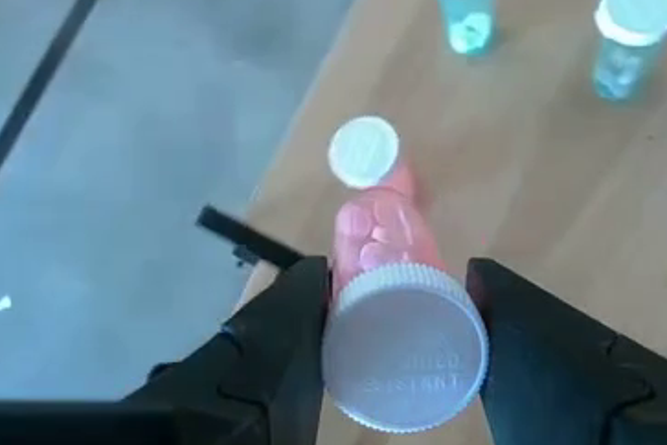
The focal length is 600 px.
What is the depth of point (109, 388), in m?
1.36
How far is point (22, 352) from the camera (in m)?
1.45
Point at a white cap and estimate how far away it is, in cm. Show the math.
Pixel: (405, 352)
Opposite edges: (405, 263), (405, 431)
Apparent span = 431 − 263 = 168 px
Actual span ≈ 2.7 cm
Depth = focal length × actual span / apparent span = 600 × 2.7 / 168 = 9.6 cm
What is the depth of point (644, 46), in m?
0.21
